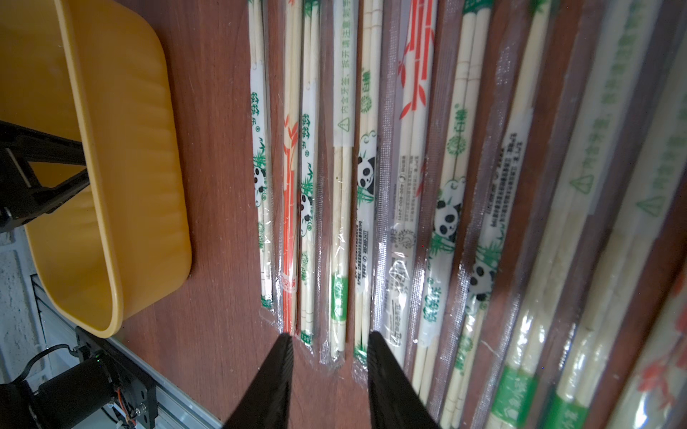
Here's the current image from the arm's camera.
Q: What movement along the gripper's own three axes takes its tips to the shallow yellow tray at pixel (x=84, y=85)?
(A) left 14.1 centimeters, down 8.7 centimeters, forward 8.6 centimeters (B) left 14.1 centimeters, up 8.7 centimeters, forward 8.6 centimeters (C) right 14.1 centimeters, up 8.7 centimeters, forward 8.6 centimeters (D) right 14.1 centimeters, down 8.7 centimeters, forward 8.6 centimeters
A: B
